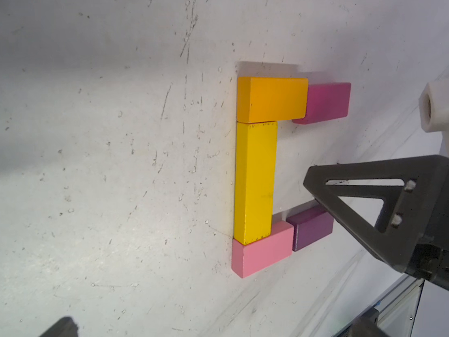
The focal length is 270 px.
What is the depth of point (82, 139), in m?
0.15
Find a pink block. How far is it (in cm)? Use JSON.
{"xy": [262, 252], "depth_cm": 23.4}
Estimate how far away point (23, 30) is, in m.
0.12
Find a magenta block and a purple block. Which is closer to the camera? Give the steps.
Magenta block: pixel (326, 103), depth ≈ 23.5 cm
Purple block: pixel (312, 227), depth ≈ 27.0 cm
Depths: 23.5 < 27.0
Answer: magenta block
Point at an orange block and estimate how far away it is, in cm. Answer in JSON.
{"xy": [272, 100], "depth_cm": 19.8}
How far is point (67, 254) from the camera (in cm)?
15.8
